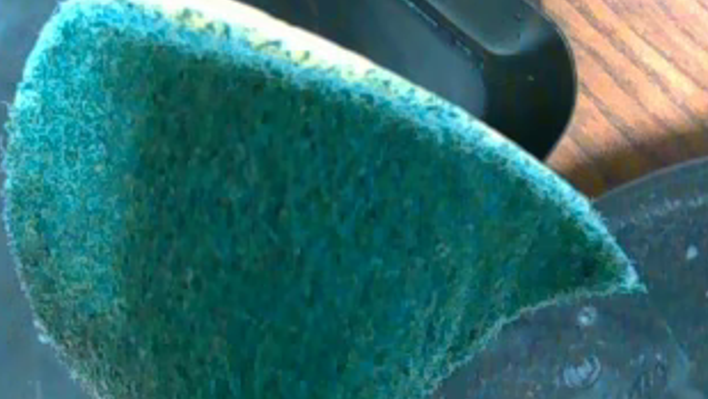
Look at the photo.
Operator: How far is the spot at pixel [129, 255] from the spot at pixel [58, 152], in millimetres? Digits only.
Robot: 12
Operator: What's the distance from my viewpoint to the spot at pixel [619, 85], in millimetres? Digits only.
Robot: 285
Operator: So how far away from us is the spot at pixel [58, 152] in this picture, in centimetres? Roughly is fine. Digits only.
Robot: 7
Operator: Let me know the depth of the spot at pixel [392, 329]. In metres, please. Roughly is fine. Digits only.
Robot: 0.07
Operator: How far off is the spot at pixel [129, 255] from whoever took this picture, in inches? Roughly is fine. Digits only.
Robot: 3
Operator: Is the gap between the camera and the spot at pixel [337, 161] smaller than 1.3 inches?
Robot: no
